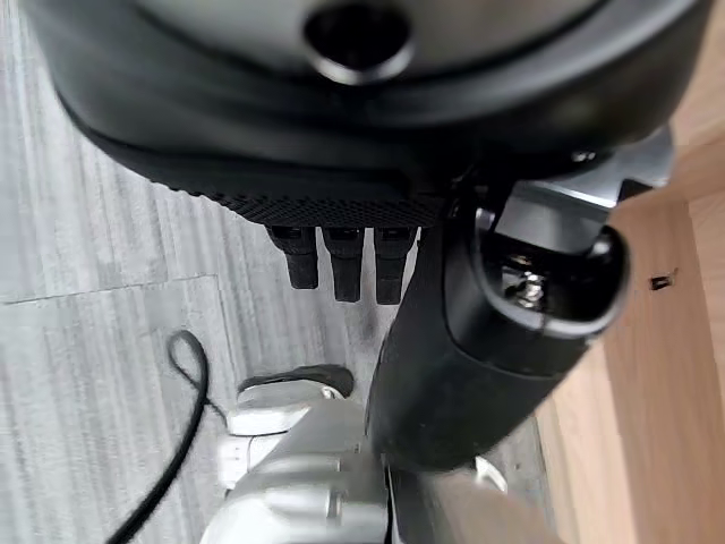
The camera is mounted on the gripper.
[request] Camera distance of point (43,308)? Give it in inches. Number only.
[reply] 20.9
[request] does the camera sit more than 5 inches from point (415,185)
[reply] no
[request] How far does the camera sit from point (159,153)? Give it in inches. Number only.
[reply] 2.2
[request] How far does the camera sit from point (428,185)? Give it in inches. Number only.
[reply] 2.4
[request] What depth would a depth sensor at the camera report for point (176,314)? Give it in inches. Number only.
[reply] 21.9
